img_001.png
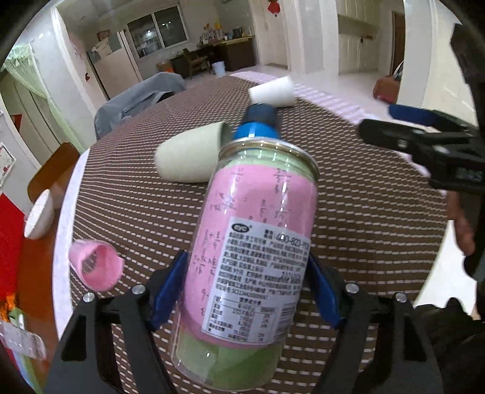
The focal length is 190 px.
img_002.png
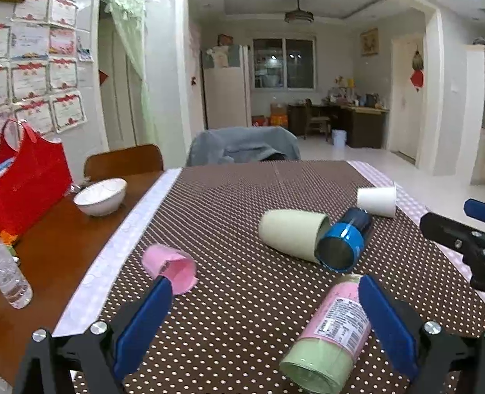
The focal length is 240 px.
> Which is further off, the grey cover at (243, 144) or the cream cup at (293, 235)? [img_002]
the grey cover
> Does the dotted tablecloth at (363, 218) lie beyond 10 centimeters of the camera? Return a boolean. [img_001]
true
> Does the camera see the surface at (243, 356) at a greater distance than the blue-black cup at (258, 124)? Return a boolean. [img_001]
false
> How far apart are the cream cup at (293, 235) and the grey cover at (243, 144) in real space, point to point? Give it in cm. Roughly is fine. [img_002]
80 centimeters
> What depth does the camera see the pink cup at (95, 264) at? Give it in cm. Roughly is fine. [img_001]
20 centimeters
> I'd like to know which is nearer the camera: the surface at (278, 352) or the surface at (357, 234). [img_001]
the surface at (278, 352)
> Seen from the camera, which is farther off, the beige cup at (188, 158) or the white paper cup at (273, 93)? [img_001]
the white paper cup
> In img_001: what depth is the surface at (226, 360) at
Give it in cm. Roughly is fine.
7 centimeters
